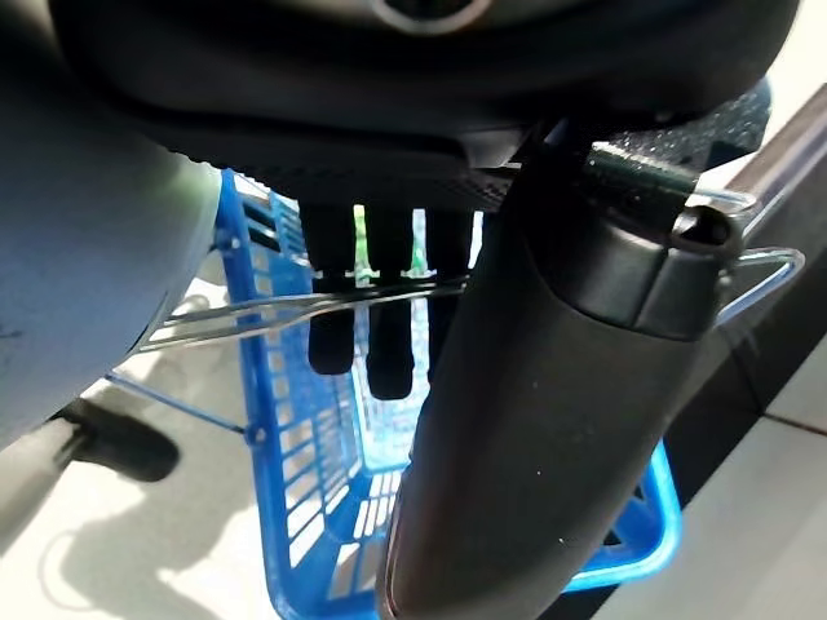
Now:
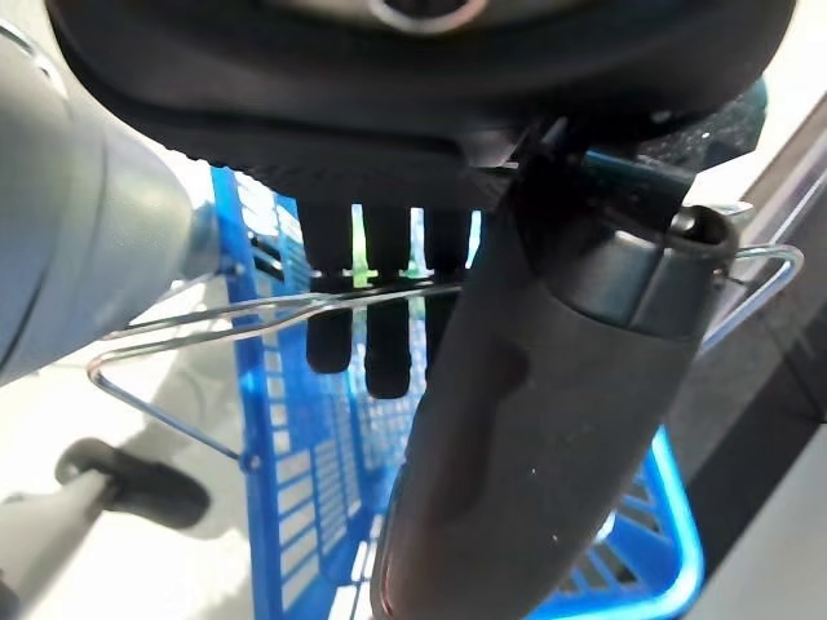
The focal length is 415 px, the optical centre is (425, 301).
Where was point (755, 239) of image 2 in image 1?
hidden
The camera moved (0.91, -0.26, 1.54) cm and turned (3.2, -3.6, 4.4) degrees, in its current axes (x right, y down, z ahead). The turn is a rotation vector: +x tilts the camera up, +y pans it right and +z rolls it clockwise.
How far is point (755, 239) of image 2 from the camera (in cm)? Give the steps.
In image 1: hidden, so can't triangulate
Depth by eye ≈ 66.3 cm
